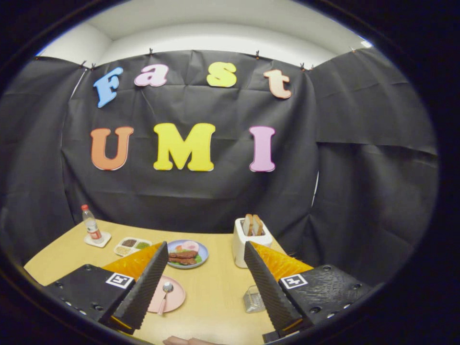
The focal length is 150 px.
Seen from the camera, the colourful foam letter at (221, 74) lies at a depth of 82cm.
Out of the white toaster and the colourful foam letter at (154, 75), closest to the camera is the white toaster.
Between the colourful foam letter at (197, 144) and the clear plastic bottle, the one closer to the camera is the clear plastic bottle.
